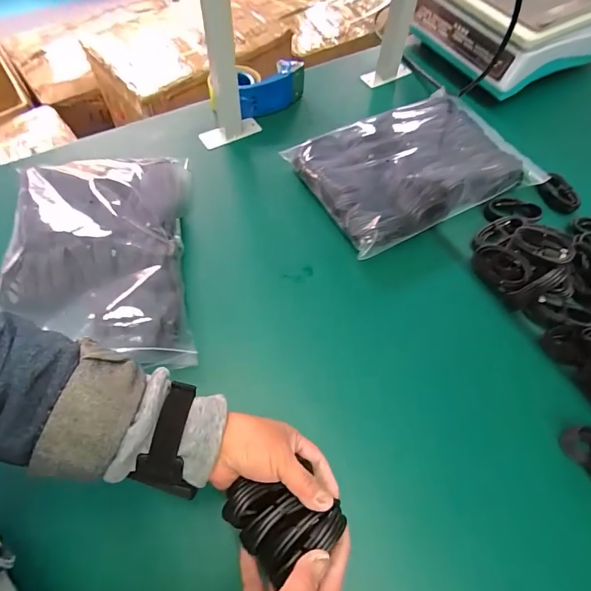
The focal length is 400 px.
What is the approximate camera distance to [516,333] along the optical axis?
525mm

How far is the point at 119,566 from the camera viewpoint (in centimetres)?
34.8

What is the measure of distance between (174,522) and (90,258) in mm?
312

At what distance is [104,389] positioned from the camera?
286 millimetres

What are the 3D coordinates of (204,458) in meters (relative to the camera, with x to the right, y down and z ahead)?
(-0.069, 0.124, 0.303)

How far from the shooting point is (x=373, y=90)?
753 millimetres

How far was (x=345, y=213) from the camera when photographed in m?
0.541

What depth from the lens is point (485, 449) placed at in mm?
517

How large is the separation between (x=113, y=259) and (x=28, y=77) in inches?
61.16

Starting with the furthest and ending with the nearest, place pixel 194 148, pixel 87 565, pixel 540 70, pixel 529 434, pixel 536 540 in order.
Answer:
1. pixel 540 70
2. pixel 194 148
3. pixel 529 434
4. pixel 536 540
5. pixel 87 565

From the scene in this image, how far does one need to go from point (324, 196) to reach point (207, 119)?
27.0 centimetres

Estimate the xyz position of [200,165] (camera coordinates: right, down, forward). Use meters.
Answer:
(-0.154, -0.211, 0.649)

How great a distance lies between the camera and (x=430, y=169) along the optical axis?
587mm

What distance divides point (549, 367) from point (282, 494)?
38.1cm

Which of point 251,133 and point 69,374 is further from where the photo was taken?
point 251,133

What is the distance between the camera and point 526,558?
0.434 meters

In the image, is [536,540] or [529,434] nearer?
[536,540]

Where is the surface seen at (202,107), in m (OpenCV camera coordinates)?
(-0.164, -0.329, 0.701)

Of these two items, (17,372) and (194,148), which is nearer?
(17,372)

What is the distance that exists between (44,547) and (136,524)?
0.073m

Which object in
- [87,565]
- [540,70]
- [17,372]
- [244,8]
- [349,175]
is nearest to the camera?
[17,372]

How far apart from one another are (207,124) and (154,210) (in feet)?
0.787

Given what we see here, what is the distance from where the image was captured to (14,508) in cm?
34.3
